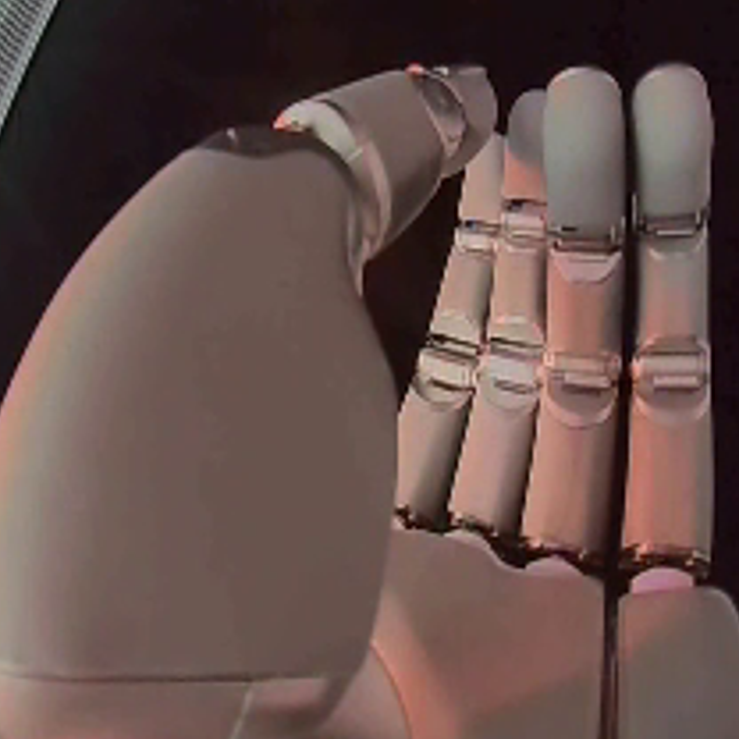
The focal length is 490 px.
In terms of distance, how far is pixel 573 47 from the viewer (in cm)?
73.0

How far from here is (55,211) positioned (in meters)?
1.089

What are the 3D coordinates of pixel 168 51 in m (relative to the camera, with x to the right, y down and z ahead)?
(-0.518, -0.637, 1.046)

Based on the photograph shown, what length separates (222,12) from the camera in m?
1.009

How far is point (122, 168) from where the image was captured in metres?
1.027

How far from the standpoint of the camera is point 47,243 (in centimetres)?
107.8

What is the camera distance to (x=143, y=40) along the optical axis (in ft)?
3.576

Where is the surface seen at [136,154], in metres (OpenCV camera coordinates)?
(-0.561, -0.397, 1.019)

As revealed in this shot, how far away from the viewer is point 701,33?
66.1 cm

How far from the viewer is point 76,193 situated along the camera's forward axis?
106.9cm

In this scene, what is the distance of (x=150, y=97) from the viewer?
1.038 meters

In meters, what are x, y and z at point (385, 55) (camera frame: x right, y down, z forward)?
(0.034, -0.484, 0.845)
